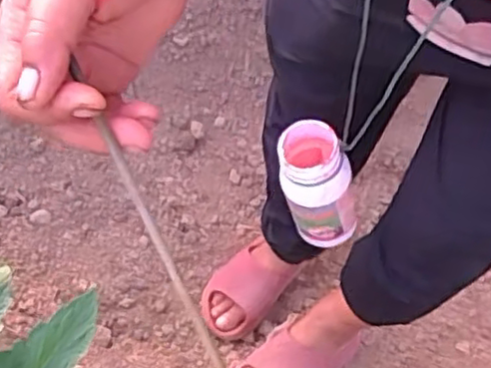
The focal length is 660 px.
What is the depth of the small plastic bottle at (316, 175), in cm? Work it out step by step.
Opposite edges: (310, 119), (322, 248)
Physical span ≈ 8.7 cm
Span in pixels = sqrt((322 - 310)^2 + (248 - 119)^2) = 130 px
Depth = focal length * physical span / span in pixels = 660 * 8.7 / 130 = 44.2 cm
